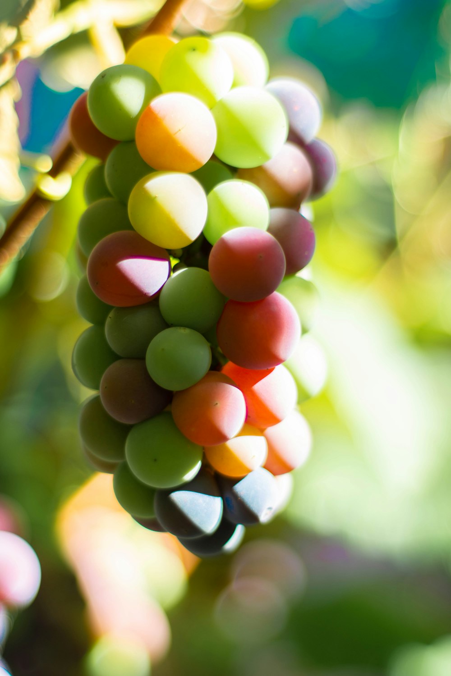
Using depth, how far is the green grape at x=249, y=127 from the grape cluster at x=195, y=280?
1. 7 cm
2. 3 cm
2.
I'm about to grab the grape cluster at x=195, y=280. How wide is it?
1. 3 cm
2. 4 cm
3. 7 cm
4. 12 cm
2.
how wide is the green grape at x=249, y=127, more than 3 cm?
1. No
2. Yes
1.
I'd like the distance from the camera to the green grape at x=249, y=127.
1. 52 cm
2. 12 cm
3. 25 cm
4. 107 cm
2.
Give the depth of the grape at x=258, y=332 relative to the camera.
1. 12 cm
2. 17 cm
1.
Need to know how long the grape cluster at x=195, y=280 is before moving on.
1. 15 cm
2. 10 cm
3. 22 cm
2.
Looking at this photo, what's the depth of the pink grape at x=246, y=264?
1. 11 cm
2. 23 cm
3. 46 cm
1.
